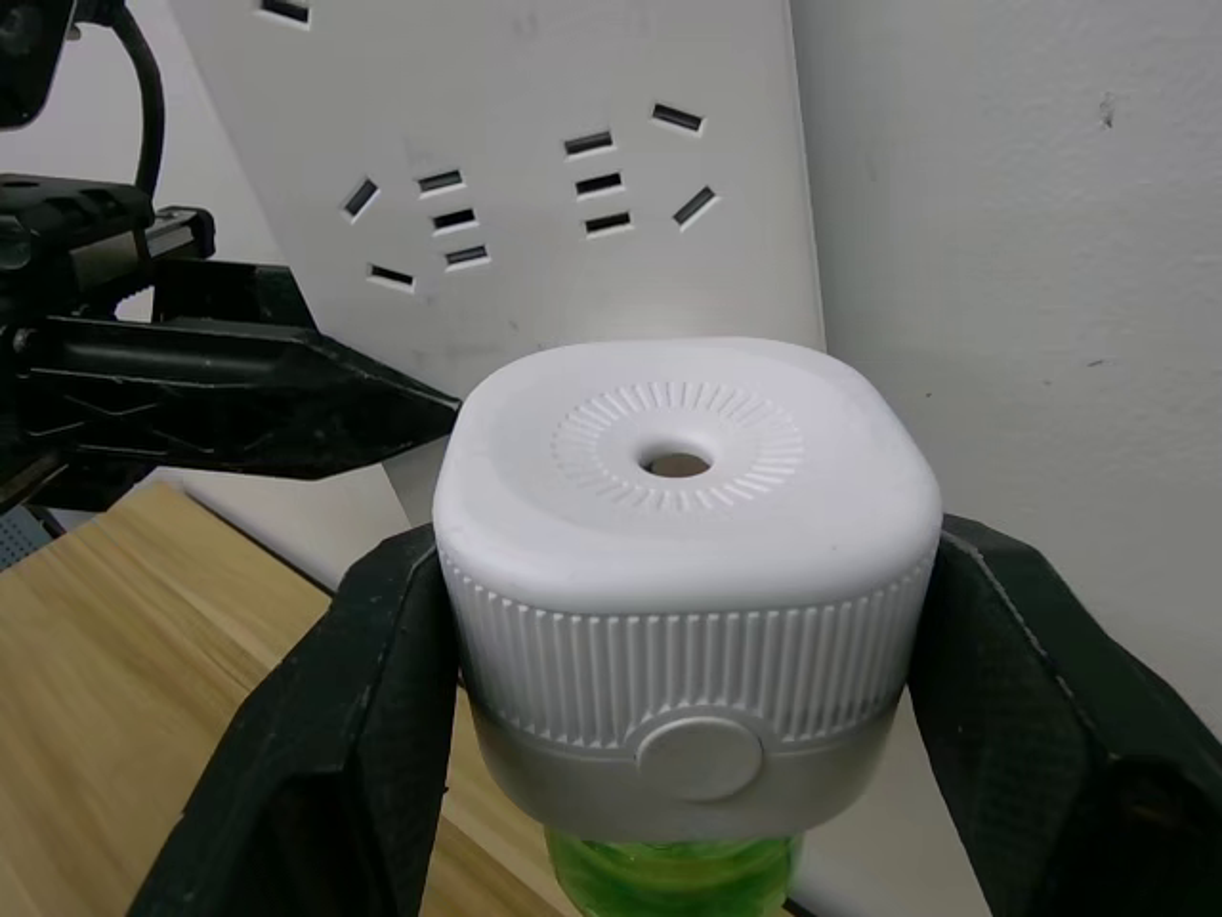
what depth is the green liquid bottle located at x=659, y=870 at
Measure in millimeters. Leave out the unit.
95
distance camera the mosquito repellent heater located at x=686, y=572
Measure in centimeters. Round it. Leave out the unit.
7
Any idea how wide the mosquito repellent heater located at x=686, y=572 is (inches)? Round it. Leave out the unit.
2
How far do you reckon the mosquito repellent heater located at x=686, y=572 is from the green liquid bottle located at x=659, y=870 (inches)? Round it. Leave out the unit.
2
